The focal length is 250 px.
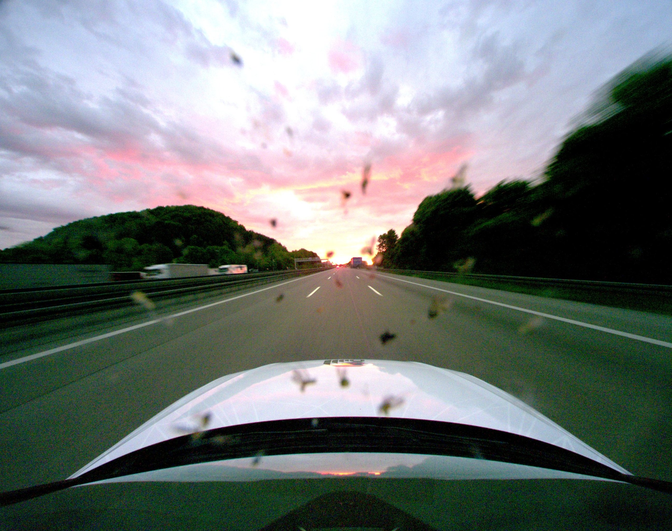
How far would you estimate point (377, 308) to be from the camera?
29.9ft

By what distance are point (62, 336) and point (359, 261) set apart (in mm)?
66684

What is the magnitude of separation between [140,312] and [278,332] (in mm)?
6758

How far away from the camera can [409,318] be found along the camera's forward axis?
735 centimetres

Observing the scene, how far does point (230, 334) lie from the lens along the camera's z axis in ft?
19.8

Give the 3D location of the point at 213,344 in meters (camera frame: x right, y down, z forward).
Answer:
(-2.67, 1.67, 5.28)

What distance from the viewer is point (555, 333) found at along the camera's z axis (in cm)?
539

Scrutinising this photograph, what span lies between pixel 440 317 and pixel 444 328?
1467 millimetres

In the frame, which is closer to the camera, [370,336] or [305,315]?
[370,336]

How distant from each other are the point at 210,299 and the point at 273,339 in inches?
385

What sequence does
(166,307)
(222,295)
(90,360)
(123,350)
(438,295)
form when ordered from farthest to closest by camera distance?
(222,295) > (438,295) > (166,307) > (123,350) > (90,360)

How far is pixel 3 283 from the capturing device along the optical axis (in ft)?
74.7

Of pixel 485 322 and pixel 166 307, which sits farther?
pixel 166 307

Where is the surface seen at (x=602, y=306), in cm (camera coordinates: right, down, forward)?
(852, 137, 817)

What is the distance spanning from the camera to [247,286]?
21942 millimetres

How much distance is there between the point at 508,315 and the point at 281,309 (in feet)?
24.5

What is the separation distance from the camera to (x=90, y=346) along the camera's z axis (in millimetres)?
5475

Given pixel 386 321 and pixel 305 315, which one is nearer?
pixel 386 321

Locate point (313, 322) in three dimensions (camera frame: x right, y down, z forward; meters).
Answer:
(-0.77, 1.63, 7.08)

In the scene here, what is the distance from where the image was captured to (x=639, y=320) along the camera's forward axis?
6.33 metres

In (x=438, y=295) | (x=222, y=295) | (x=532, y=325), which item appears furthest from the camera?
(x=222, y=295)

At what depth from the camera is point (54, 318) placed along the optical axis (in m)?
6.19

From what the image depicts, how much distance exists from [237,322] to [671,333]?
33.4 ft
